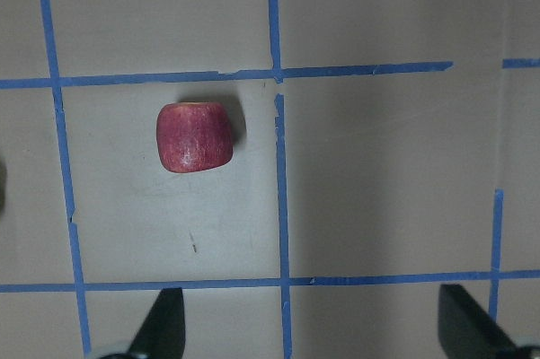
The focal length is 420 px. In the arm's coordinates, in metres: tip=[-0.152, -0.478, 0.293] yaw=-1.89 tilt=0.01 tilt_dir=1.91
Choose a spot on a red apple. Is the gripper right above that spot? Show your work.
Red apple: at (193, 130)
Spot straight below the gripper: (292, 164)
Offset right in the picture ≈ -0.092 m
Offset up in the picture ≈ 0.045 m
Picture right, in the arm's axes = (cos(yaw), sin(yaw)) = (cos(-1.89), sin(-1.89)) = (-0.314, -0.949)
Picture up, in the arm's axes = (-sin(yaw), cos(yaw)) = (0.949, -0.314)
Move = offset right × picture right + offset up × picture up = -0.092 × (-0.314, -0.949) + 0.045 × (0.949, -0.314) = (0.072, 0.073) m
Goal = tip + move = (-0.152, -0.478) + (0.072, 0.073) = (-0.080, -0.405) m
Length of the move = √(0.072² + 0.073²) = 0.103 m
Lined up (within 0.02 m)? 0.103 ≥ 0.02, so no
